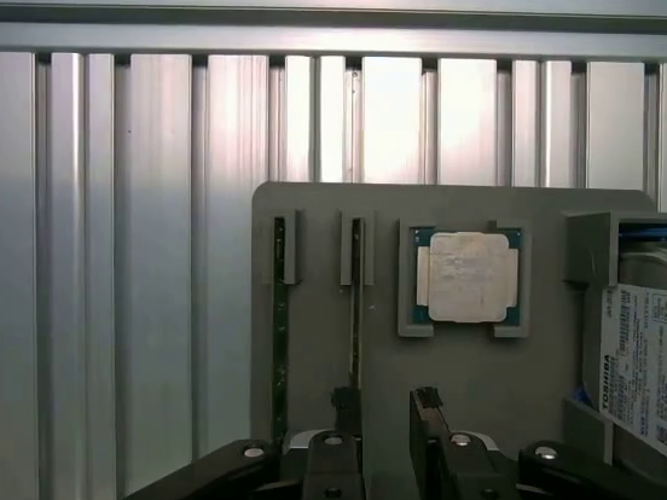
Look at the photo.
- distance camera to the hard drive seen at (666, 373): 0.170 m
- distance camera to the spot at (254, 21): 0.246 m
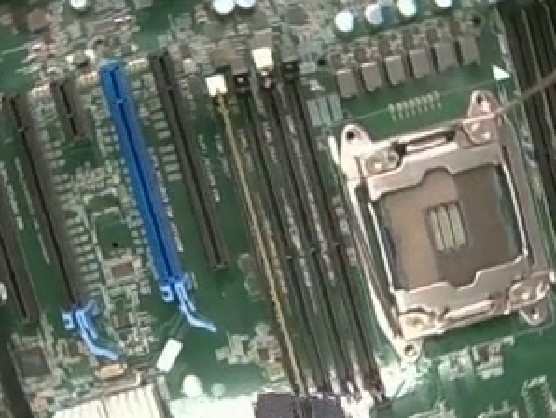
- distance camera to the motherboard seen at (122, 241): 0.304 m
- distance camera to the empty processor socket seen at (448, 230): 0.312 m
